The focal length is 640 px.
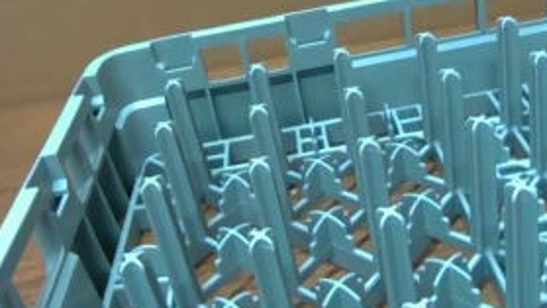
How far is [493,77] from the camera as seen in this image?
1.469 ft

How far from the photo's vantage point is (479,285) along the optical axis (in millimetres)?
336

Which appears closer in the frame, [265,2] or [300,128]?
[300,128]

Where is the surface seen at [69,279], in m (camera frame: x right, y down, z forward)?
(-0.098, 0.059, 0.319)

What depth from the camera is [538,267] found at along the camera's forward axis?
0.902 feet

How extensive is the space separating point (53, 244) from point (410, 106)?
25.7 cm

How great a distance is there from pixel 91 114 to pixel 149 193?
0.336ft

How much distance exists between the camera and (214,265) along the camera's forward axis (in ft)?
1.30

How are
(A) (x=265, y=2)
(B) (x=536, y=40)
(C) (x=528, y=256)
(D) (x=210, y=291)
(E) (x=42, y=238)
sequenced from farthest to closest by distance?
1. (A) (x=265, y=2)
2. (B) (x=536, y=40)
3. (D) (x=210, y=291)
4. (E) (x=42, y=238)
5. (C) (x=528, y=256)

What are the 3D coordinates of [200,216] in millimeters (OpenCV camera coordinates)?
(-45, 38, 407)

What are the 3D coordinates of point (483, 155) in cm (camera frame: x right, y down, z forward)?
(10.6, 0.1, 32.0)

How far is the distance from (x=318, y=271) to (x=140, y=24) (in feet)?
1.13

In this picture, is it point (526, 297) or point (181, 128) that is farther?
point (181, 128)

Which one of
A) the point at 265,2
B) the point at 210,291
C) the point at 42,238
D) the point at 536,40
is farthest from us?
the point at 265,2

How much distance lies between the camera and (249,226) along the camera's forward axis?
1.343 ft

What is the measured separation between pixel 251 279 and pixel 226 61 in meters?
0.17

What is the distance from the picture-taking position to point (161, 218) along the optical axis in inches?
12.99

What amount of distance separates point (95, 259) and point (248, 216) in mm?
99

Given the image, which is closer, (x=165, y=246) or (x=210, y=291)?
(x=165, y=246)

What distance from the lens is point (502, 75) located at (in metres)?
0.42

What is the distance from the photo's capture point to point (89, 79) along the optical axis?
0.41m

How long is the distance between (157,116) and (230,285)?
13.8cm

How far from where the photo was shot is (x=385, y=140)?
443 mm
